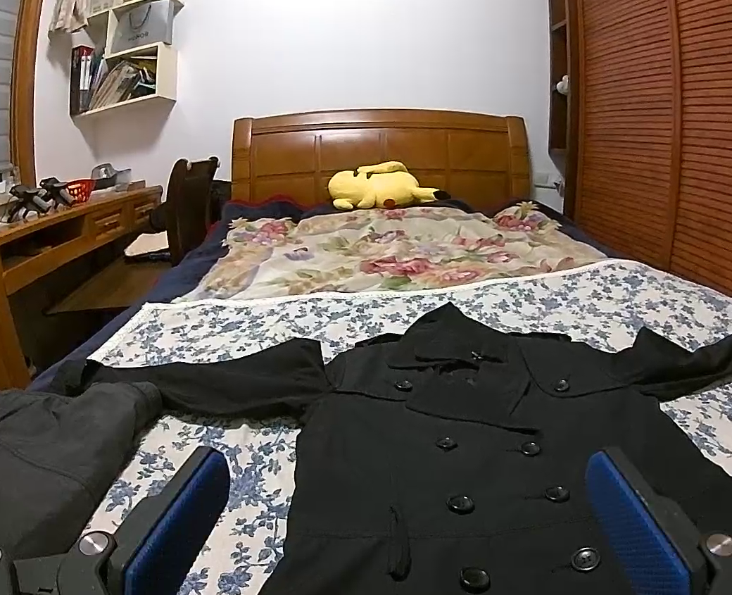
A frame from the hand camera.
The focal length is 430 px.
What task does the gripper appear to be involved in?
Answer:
It seems to be handling or folding clothing laid out on a bed.
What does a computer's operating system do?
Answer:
It manages the computer's hardware and lets other programs run on it.
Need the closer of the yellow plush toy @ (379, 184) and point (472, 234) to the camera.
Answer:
Point (472, 234).
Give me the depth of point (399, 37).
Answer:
69.9 inches.
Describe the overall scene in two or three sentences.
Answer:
The photo shows a bedroom with a wooden bed, seen from just above its foot. A dark garment is spread out on floral bedding, and a yellow plush toy rests near the headboard. There is a wooden desk with a chair on the left and reddish-brown louvered doors on the right.
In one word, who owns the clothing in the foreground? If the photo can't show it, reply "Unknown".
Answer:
Unknown
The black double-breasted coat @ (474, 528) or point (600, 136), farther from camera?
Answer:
Point (600, 136).
